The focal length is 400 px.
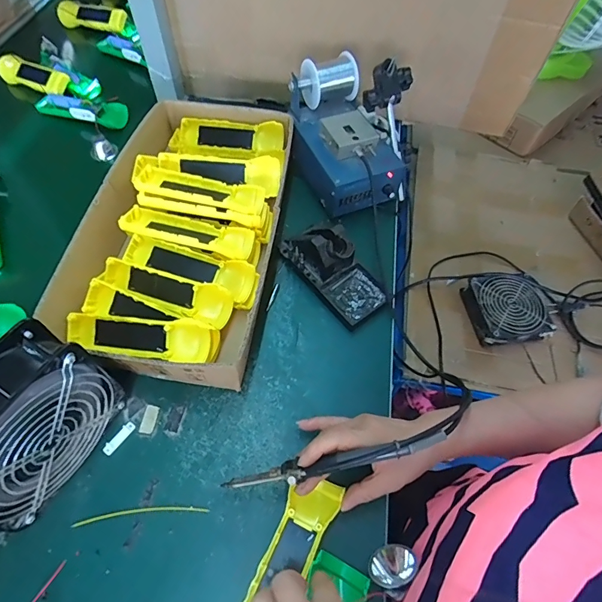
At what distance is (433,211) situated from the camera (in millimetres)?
871

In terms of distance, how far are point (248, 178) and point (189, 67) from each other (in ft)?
1.109

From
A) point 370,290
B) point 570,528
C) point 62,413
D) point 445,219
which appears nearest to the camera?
point 570,528

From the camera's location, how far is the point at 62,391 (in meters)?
0.342

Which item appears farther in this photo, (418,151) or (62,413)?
(418,151)

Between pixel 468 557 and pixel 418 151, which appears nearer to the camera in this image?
pixel 468 557

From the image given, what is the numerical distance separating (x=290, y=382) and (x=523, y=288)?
1.696 ft

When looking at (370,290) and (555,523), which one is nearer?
(555,523)

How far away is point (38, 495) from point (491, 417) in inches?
17.17

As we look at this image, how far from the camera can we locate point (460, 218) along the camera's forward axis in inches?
34.55

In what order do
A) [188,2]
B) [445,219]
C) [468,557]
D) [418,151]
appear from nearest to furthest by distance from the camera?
[468,557] < [188,2] < [445,219] < [418,151]

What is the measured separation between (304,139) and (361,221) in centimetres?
14.9

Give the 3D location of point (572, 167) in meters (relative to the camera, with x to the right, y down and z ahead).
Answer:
(0.670, -0.329, 0.999)

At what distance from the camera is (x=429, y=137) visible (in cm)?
95.4

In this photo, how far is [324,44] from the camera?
66.1 cm

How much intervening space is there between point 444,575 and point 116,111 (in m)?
0.824

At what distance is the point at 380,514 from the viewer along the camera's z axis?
1.289 ft

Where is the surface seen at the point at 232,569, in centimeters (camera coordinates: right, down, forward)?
(-6.3, 24.8, 37.4)

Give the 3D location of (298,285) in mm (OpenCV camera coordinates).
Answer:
(-3, -21, 552)

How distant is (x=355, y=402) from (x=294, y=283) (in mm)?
180

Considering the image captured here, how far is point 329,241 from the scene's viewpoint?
0.495m

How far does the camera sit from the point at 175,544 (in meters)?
0.384

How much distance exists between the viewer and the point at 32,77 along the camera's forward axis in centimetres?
75.9
